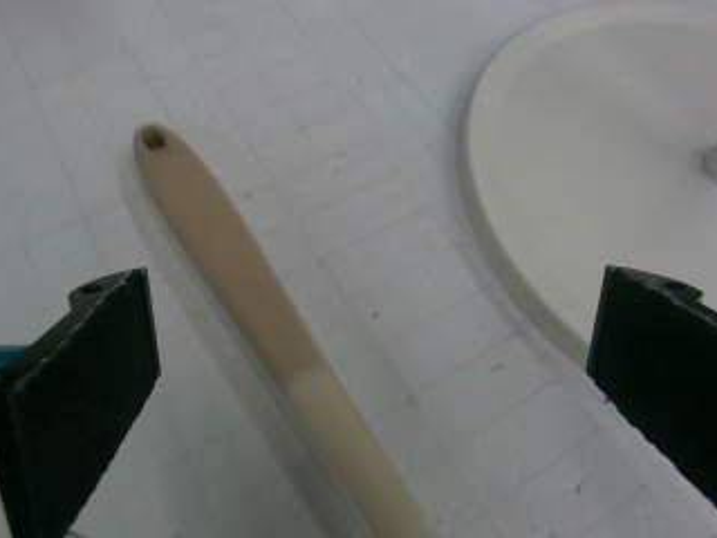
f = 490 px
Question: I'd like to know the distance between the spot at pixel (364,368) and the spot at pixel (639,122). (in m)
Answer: 0.156 m

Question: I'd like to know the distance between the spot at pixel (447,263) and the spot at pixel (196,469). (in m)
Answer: 0.111 m

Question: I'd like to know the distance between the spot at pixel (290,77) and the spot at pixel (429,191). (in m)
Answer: 0.085 m

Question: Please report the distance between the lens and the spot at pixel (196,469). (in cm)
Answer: 14.3 cm

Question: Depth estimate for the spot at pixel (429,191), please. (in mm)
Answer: 199 mm

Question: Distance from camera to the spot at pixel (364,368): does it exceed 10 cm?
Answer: yes

